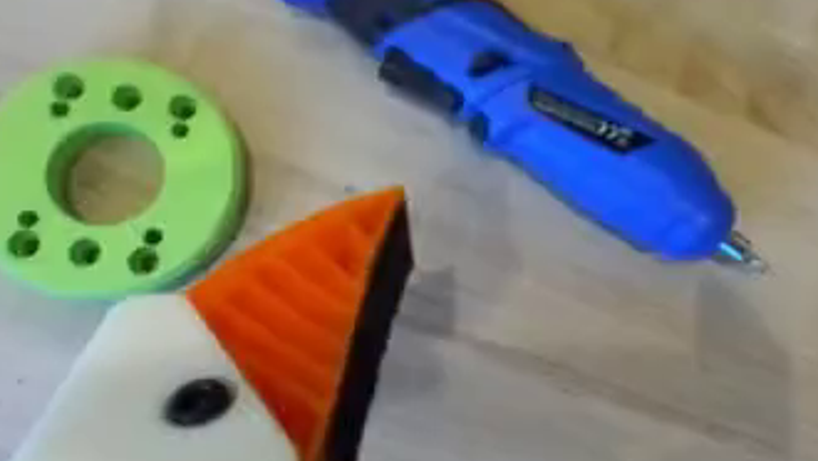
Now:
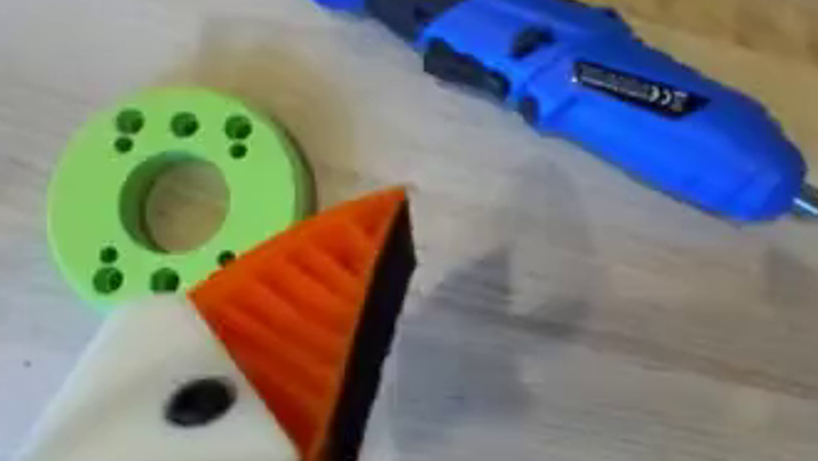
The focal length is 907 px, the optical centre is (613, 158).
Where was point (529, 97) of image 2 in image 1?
[480, 116]
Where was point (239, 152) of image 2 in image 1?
[180, 132]
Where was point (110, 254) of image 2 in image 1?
[29, 218]
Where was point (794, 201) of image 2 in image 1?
[720, 246]
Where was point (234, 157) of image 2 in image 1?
[174, 136]
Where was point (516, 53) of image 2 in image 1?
[474, 71]
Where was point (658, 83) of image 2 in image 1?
[607, 117]
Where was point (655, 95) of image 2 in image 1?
[602, 129]
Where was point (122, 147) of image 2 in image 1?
[58, 112]
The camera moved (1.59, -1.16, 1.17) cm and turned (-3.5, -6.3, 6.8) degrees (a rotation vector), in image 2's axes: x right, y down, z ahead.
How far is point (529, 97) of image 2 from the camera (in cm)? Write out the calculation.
In image 1: (480, 116)
Lens distortion: small
Without the rotation = (480, 116) rotated by (3.5, 6.3, -6.8) degrees = (573, 71)
Disparity in x = 573 - 529 = 44 px
Pixels from centre = 573 - 613 = -40 px
Depth = (focal length * move right - pixels from centre * move ahead) / disparity = (907 * 1.59 - (-40) * 1.17) / 44 = (1442.13 - (-46.8)) / 44 = 1488.93 / 44 = 33.8 cm
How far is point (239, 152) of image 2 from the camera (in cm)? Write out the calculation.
In image 1: (180, 132)
Lens distortion: small
Without the rotation = (180, 132) rotated by (3.5, 6.3, -6.8) degrees = (293, 122)
Disparity in x = 293 - 239 = 54 px
Pixels from centre = 293 - 613 = -320 px
Depth = (focal length * move right - pixels from centre * move ahead) / disparity = (907 * 1.59 - (-320) * 1.17) / 54 = (1442.13 - (-374.4)) / 54 = 1816.53 / 54 = 33.6 cm
